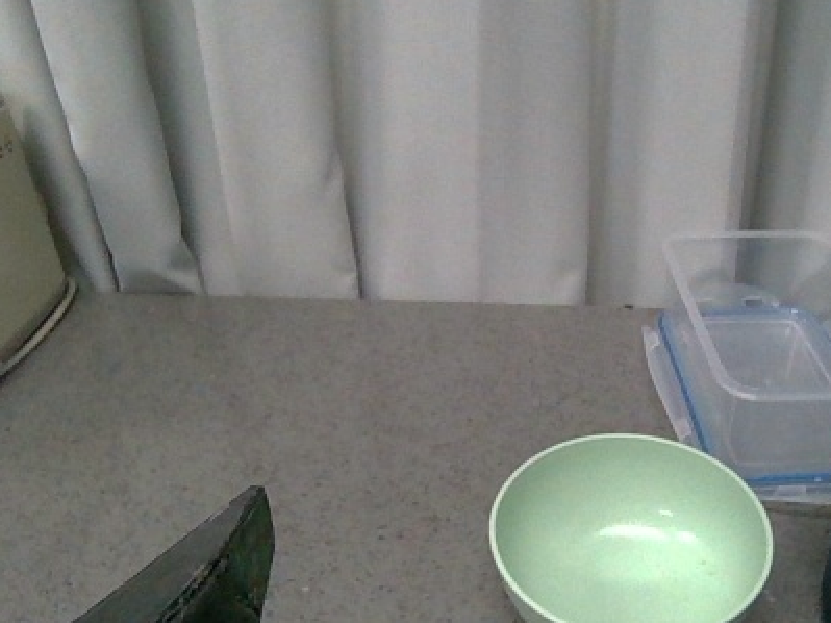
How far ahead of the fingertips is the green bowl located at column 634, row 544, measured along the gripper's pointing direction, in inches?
9.8 in.
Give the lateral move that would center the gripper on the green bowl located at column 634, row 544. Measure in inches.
Right by 1.8 in.
